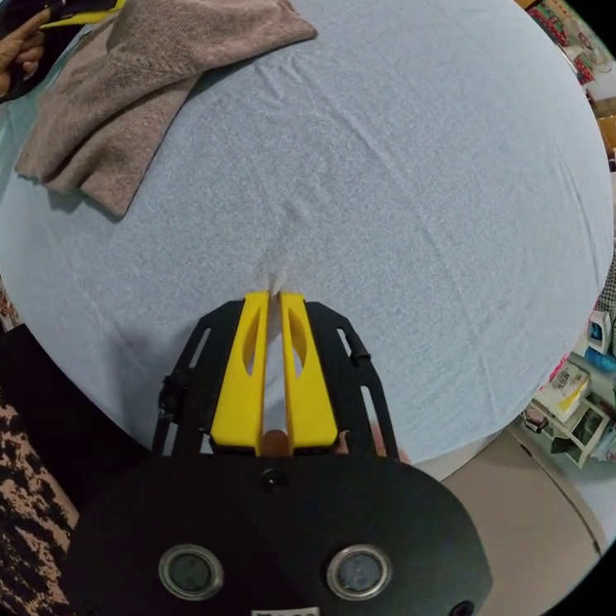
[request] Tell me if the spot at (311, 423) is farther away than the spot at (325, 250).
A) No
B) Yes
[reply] A
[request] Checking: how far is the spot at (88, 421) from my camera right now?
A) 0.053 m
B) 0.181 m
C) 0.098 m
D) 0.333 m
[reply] B
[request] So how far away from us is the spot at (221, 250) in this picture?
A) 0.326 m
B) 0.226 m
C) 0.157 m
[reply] C
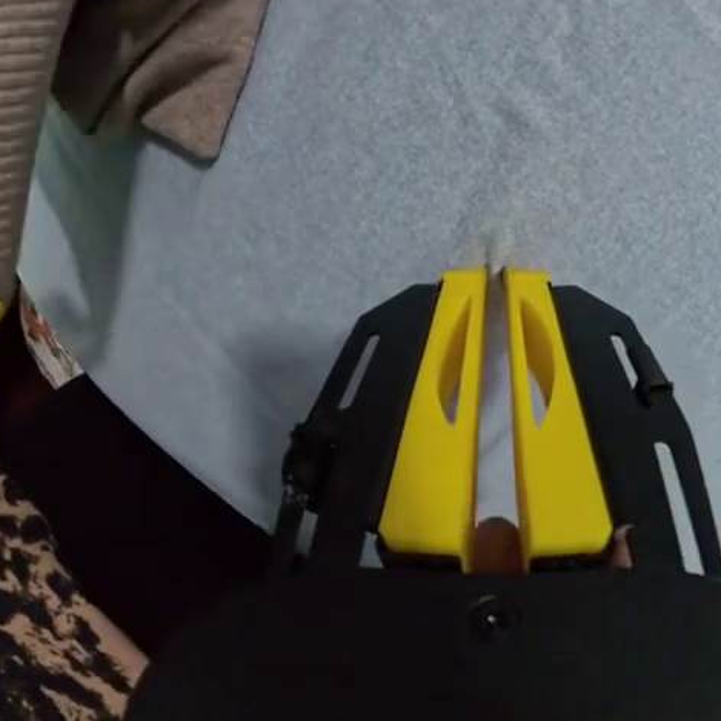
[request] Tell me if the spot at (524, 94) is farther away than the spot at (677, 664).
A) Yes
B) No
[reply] A
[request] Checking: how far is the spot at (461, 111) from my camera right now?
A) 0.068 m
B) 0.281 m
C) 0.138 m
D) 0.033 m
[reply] C
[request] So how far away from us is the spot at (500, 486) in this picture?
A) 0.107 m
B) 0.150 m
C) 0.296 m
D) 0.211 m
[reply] D
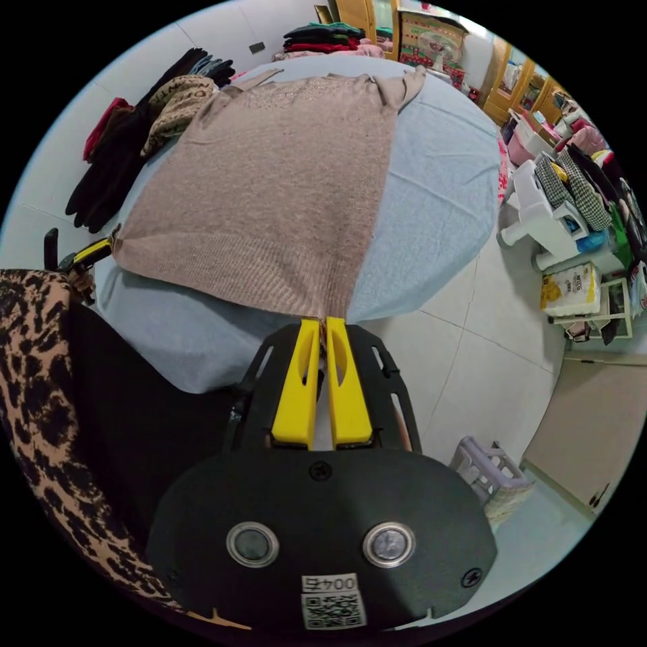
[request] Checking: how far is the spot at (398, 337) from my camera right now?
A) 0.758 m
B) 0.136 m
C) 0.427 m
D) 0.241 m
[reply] A
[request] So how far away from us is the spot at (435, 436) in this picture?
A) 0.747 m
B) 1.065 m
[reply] A
